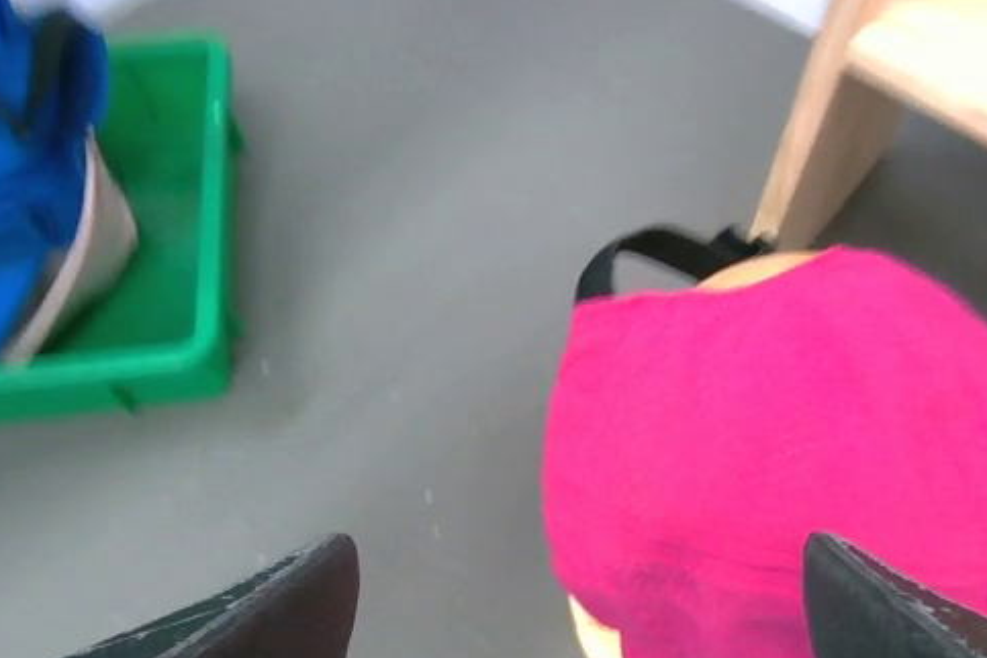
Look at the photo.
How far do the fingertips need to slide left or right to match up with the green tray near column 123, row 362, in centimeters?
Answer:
Just about 23.5 cm to the left.
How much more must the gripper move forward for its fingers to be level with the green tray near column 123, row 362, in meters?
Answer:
0.209 m or so.
